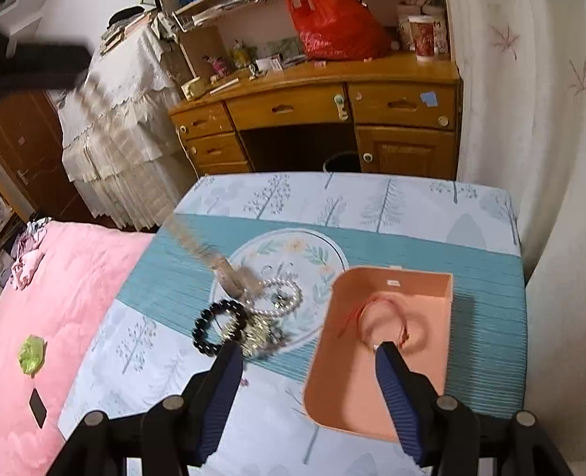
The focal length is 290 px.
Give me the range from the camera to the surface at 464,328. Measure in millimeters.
269 millimetres
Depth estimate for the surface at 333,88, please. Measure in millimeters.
827 millimetres
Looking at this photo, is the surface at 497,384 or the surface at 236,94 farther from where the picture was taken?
The surface at 236,94
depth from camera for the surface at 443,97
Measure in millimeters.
684 millimetres
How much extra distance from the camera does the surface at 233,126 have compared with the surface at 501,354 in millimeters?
881 millimetres
